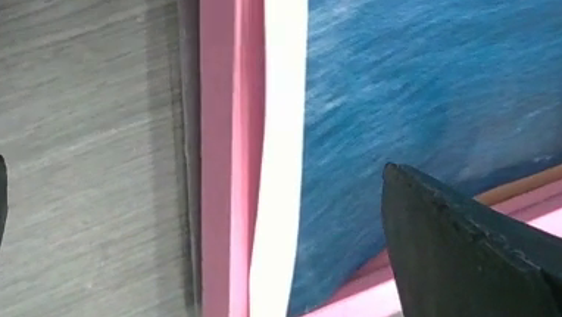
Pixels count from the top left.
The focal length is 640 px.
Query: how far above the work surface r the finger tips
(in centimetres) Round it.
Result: 5
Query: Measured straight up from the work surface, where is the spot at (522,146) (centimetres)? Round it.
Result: 0
